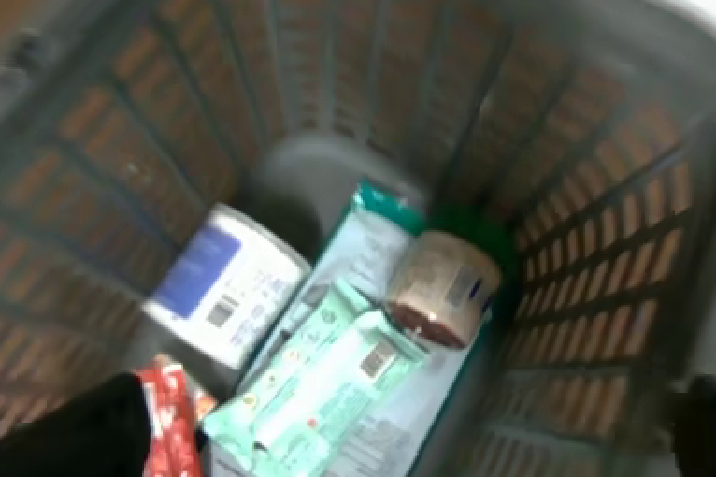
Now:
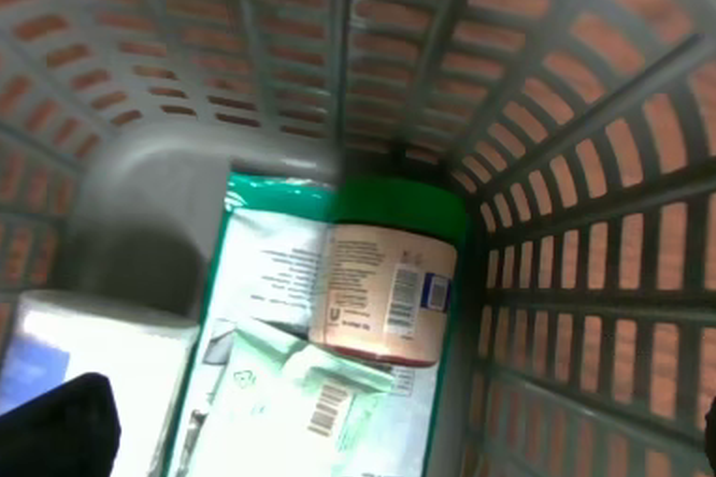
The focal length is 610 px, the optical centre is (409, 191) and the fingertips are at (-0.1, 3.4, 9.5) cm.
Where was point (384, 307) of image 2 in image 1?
[444, 288]
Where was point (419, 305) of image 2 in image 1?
[468, 295]
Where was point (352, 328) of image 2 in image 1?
[418, 294]
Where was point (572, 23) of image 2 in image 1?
[616, 129]
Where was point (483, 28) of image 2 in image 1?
[564, 121]
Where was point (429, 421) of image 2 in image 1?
[443, 400]
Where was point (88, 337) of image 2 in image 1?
[254, 238]
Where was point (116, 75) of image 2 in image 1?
[321, 93]
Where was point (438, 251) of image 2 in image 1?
[491, 270]
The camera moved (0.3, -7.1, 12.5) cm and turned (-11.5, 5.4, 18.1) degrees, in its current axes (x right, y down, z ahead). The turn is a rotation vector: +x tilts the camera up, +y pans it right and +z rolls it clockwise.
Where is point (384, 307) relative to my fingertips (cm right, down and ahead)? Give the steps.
In image 1: (444, 288)
Lens distortion: small
Corrected for the turn = (444, 288) rotated by (11.5, -5.4, -18.1) degrees = (396, 160)
Disparity in y = 160 - 307 = -147 px
Pixels from centre = 160 - 191 = -31 px
Depth = (focal length × move down - pixels from centre × move ahead) / disparity = (610 × (-7.1) - (-31) × 12.5) / (-147) = (-4331 - (-387.5)) / (-147) = -3943.5 / (-147) = 26.8 cm
Right of the camera = (x - centre x) × depth / focal length = (384 - 409) × 26.8 / 610 = -1.1 cm
Down from the camera = (y - centre y) × depth / focal length = (307 - 191) × 26.8 / 610 = 5.1 cm
Offset = (right, down, depth) - fingertips = (-1.1, 5.1, 26.8) - (-0.1, 3.4, 9.5) = (-1.0, 1.7, 17.3) cm
Would closing now pinch that exact spot? no
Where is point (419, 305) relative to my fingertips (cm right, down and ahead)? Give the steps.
In image 1: (468, 295)
Lens distortion: small
Corrected for the turn = (468, 295) rotated by (11.5, -5.4, -18.1) degrees = (421, 159)
Disparity in y = 159 - 305 = -146 px
Pixels from centre = 159 - 191 = -32 px
Depth = (focal length × move down - pixels from centre × move ahead) / disparity = (610 × (-7.1) - (-32) × 12.5) / (-146) = (-4331 - (-400)) / (-146) = -3931 / (-146) = 26.9 cm
Right of the camera = (x - centre x) × depth / focal length = (419 - 409) × 26.9 / 610 = 0.4 cm
Down from the camera = (y - centre y) × depth / focal length = (305 - 191) × 26.9 / 610 = 5.0 cm
Offset = (right, down, depth) - fingertips = (0.4, 5.0, 26.9) - (-0.1, 3.4, 9.5) = (0.5, 1.6, 17.4) cm
Would closing now pinch that exact spot? no
